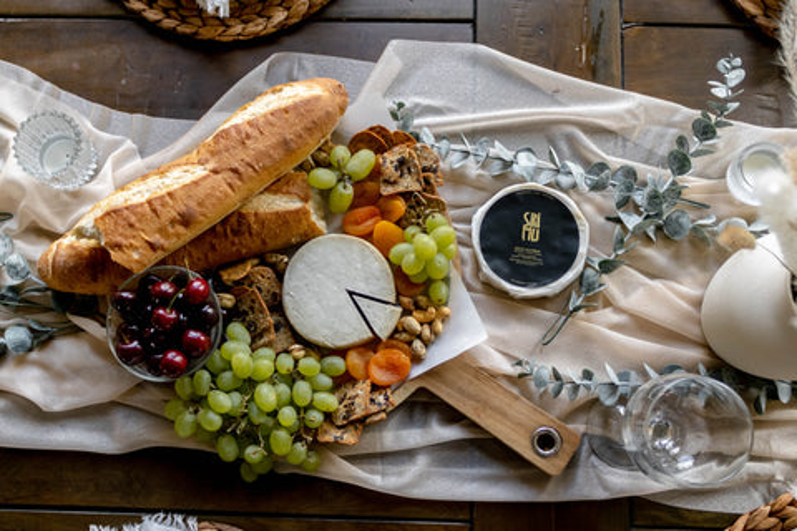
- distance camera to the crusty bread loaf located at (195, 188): 0.919 meters
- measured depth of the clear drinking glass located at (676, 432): 0.928 meters
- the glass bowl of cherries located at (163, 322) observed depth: 0.900 meters
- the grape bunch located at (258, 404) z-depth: 0.944 meters
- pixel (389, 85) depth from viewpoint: 1.035 meters
